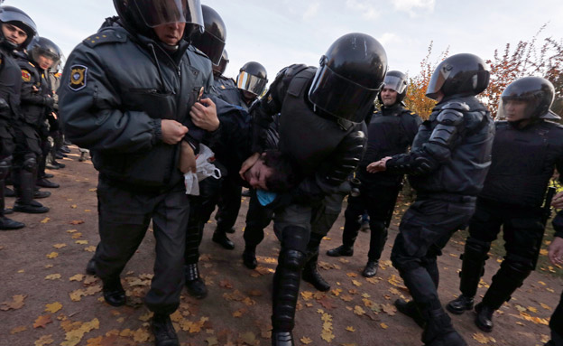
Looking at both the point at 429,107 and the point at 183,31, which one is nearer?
the point at 183,31

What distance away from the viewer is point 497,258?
5.50 meters

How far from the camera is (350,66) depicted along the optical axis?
206cm

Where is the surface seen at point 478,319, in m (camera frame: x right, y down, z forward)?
(2.21, 1.64, 3.11)

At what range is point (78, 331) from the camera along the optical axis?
217cm

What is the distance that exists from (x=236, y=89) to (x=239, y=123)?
1682 mm

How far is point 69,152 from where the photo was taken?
394 inches

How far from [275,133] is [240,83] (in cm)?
225

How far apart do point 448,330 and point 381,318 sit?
803 mm

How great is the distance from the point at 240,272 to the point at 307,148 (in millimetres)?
1974

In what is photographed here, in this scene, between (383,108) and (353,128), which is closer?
(353,128)

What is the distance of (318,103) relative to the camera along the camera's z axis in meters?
2.14

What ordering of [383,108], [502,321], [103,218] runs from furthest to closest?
1. [383,108]
2. [502,321]
3. [103,218]

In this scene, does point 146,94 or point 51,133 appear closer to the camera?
point 146,94

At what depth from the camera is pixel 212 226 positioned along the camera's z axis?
475 cm

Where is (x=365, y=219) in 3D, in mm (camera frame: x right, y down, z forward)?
(1968, 1073, 6469)

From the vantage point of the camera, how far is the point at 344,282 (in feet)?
11.9

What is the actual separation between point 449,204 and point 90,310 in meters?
3.35

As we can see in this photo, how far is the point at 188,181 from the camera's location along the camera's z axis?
2.06 metres

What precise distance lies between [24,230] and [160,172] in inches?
121

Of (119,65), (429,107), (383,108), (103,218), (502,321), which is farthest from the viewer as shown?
(429,107)

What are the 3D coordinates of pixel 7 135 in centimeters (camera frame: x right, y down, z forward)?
(-357, -49, 362)

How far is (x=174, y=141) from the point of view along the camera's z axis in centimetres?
185
